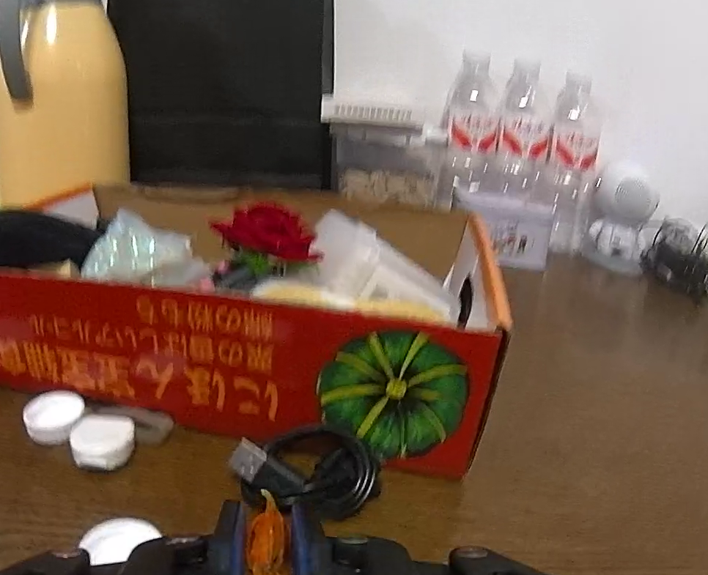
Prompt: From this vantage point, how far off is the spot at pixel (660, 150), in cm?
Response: 63.3 cm

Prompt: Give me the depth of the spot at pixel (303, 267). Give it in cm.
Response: 28.3 cm

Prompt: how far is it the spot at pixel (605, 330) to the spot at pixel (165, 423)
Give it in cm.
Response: 34.8 cm

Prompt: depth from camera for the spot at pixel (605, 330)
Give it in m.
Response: 0.414 m

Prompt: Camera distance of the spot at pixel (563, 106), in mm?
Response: 607 mm

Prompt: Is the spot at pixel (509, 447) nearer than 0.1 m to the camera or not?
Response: No

